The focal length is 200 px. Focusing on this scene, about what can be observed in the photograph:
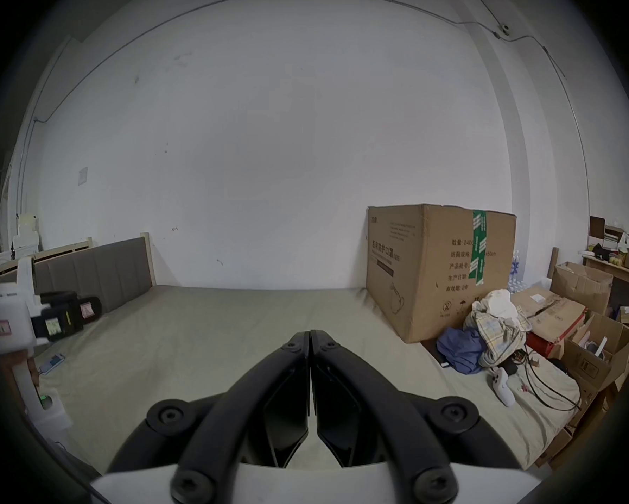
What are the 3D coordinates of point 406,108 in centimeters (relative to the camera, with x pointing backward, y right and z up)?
(-102.0, 62.2, 95.8)

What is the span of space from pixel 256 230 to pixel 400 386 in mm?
1043

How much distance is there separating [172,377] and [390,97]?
1.782 metres

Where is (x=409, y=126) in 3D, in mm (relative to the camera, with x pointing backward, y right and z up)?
(-1050, 624, 815)

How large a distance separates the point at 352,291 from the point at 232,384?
85.4 centimetres

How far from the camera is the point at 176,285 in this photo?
3.872 ft

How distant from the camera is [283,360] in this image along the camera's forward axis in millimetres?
77

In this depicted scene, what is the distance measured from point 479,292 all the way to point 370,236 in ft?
2.151

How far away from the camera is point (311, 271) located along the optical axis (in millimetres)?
1212

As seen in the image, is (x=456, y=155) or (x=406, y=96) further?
(x=456, y=155)

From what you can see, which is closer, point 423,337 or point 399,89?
point 423,337

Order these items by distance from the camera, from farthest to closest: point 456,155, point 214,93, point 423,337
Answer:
point 456,155, point 214,93, point 423,337

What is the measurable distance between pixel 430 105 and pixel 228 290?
6.143 ft

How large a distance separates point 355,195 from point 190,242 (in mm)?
1084

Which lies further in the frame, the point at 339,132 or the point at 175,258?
the point at 175,258

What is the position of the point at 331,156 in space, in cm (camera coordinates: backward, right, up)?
(-108.3, 9.8, 55.5)

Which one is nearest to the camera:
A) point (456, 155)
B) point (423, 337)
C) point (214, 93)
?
point (423, 337)

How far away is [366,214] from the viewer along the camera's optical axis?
3.799 feet

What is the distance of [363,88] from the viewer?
99.0 centimetres

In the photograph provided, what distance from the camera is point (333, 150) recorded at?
1075mm

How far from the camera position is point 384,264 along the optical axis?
0.902 m

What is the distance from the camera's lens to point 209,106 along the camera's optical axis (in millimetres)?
974

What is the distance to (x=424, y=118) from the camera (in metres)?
1.036
